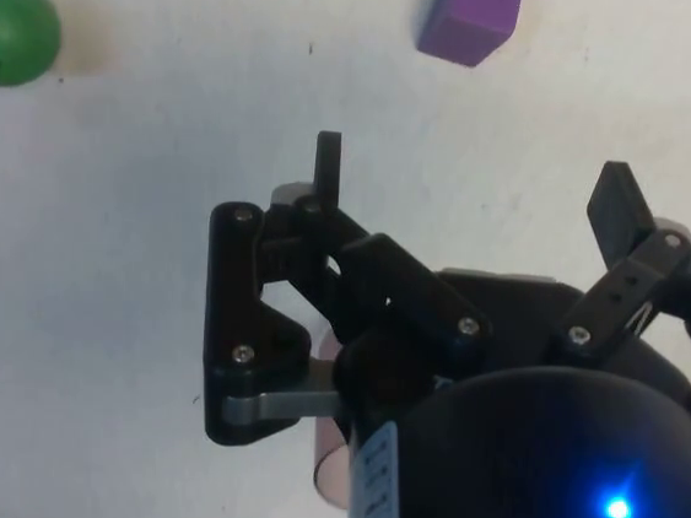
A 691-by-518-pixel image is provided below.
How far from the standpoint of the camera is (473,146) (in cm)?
37.3

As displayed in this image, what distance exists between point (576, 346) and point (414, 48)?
236 mm

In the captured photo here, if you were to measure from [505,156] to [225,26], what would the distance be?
14.9 centimetres

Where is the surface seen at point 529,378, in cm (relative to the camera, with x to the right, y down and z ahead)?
(2.9, 1.9, 11.8)

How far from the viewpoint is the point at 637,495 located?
10.3 cm

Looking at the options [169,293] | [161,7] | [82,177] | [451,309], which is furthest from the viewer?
[169,293]

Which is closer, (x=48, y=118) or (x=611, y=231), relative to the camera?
(x=611, y=231)

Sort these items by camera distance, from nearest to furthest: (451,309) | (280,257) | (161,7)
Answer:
(451,309) → (280,257) → (161,7)

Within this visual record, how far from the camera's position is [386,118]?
14.20 inches

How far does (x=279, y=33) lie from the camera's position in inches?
13.07

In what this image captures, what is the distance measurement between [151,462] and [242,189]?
0.23 metres

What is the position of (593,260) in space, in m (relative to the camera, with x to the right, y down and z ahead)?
(0.141, 0.001, 0.424)

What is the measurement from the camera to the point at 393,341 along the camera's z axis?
0.14 m

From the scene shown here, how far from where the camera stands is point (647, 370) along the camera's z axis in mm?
138

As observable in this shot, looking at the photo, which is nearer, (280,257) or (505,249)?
(280,257)

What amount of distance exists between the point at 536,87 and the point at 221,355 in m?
0.26

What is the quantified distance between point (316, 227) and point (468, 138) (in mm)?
212

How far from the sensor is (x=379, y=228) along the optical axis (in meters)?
0.40

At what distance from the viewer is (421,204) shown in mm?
393

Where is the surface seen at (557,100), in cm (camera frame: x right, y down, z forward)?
(10.2, -7.6, 35.8)

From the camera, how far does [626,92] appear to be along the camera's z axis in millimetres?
358

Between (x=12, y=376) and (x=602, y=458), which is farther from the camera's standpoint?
(x=12, y=376)

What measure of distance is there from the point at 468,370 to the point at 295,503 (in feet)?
1.50
